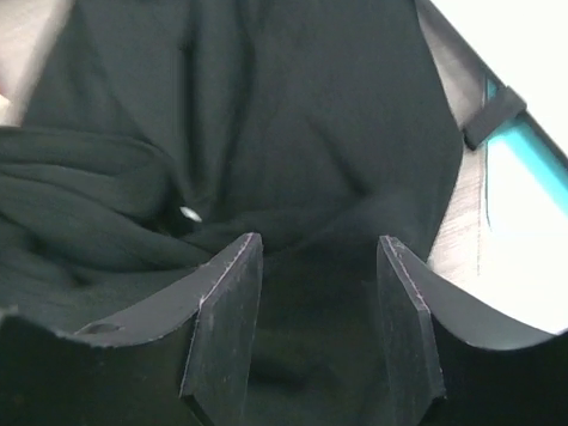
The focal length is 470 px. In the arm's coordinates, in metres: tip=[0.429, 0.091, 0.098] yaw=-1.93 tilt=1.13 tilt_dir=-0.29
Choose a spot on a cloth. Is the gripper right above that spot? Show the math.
Cloth: at (240, 74)
Where the gripper would land: (341, 268)
Gap right in the picture ≈ -0.048 m
Gap up in the picture ≈ 0.094 m
Picture right, in the arm's axes = (cos(yaw), sin(yaw)) = (cos(-1.93), sin(-1.93)) = (-0.352, -0.936)
Picture up, in the arm's axes = (-sin(yaw), cos(yaw)) = (0.936, -0.352)
Move = gap right · picture right + gap up · picture up = -0.048 · (-0.352, -0.936) + 0.094 · (0.936, -0.352) = (0.105, 0.012) m
Target = tip + move = (0.429, 0.091) + (0.105, 0.012) = (0.534, 0.103) m
Distance to move = √(0.105² + 0.012²) = 0.106 m
Lined up (within 0.02 m)? 0.106 ≥ 0.02, so no
